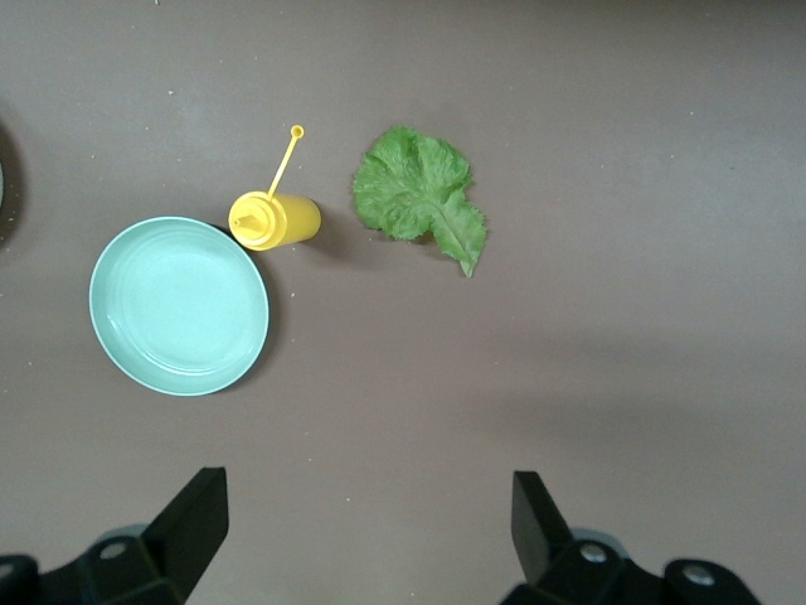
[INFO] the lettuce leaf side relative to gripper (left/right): right
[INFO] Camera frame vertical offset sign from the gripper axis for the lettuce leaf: up
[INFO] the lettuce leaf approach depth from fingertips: 366mm
